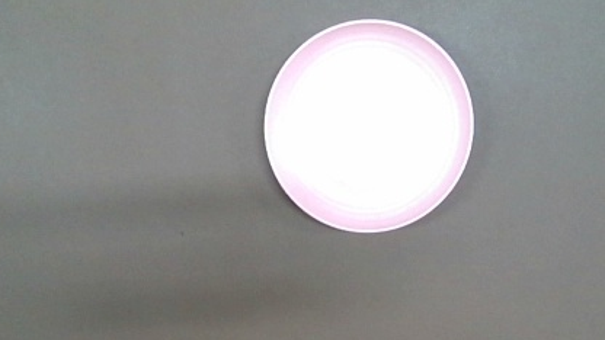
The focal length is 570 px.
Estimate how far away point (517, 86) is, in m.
0.538
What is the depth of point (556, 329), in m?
0.600
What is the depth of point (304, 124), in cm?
53.9
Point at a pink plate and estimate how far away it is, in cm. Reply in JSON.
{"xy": [370, 127], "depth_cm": 54.1}
